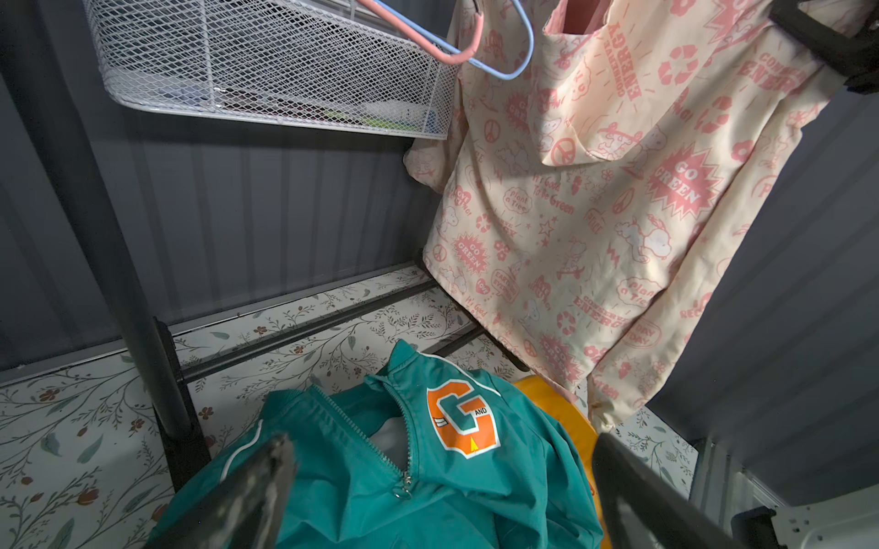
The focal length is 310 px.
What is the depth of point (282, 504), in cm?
8.9
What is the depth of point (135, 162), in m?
0.370
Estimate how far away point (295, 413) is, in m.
0.293
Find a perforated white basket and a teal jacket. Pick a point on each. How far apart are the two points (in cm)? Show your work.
Perforated white basket: at (276, 61), depth ≈ 30.7 cm
Teal jacket: at (492, 487), depth ≈ 28.9 cm
Gap in the image plane ≈ 44.1 cm
Depth gap = 30.7 − 28.9 = 1.8 cm
Distance = √(gap in the image plane² + depth gap²) = √(44.1² + 1.8²) = 44.1 cm
